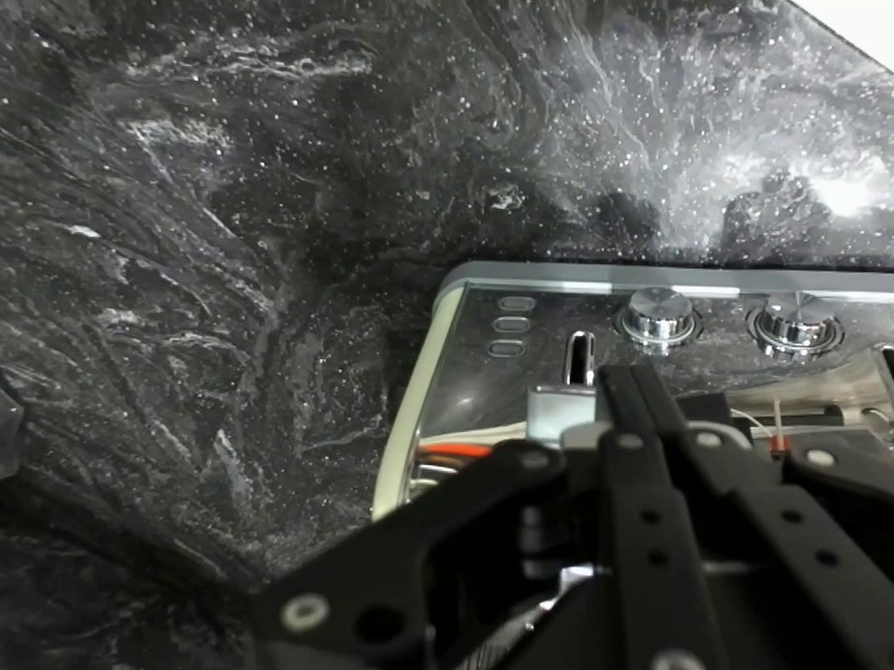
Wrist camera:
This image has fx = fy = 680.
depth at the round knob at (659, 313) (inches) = 12
